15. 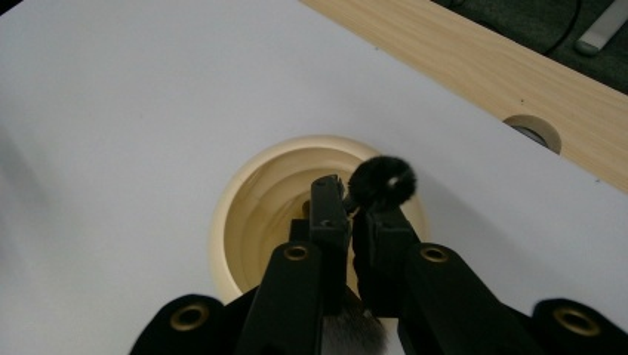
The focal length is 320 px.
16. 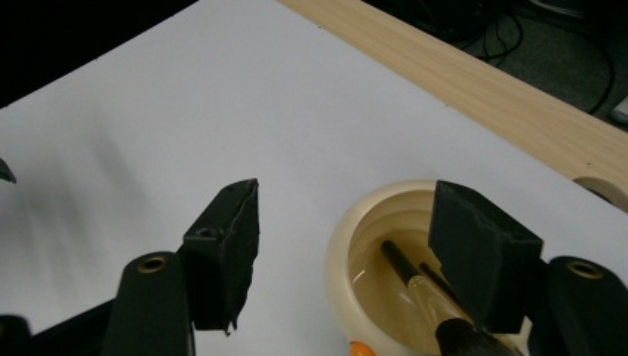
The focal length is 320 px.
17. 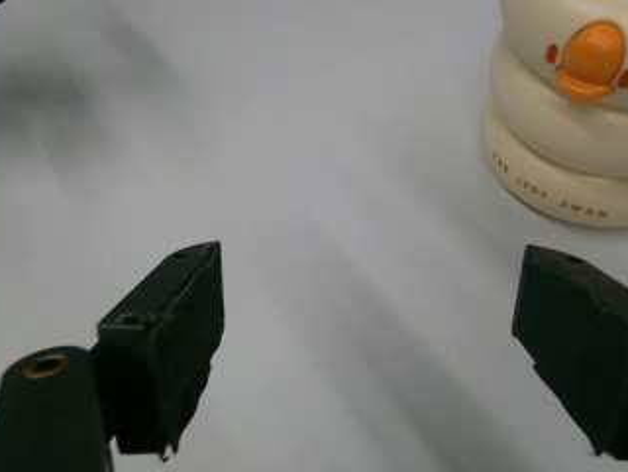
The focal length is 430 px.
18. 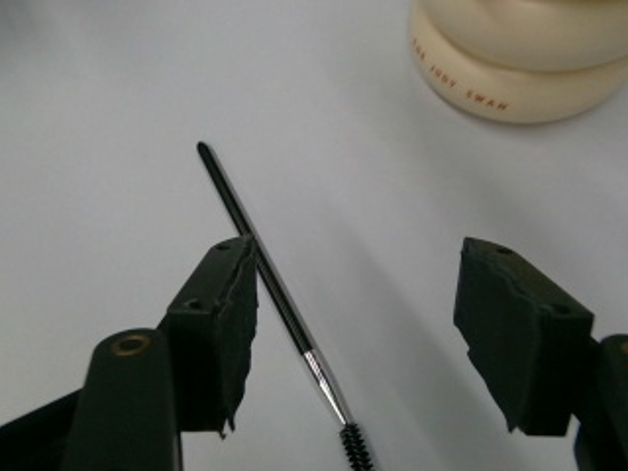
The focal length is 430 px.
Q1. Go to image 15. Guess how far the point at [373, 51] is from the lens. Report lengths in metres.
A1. 0.296 metres.

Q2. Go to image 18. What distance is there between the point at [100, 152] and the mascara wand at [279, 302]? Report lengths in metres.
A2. 0.130 metres.

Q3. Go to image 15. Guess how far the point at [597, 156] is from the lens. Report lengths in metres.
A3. 0.252 metres.

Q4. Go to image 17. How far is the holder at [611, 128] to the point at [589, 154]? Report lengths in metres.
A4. 0.012 metres.

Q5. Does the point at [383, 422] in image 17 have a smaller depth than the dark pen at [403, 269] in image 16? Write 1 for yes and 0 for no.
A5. 1

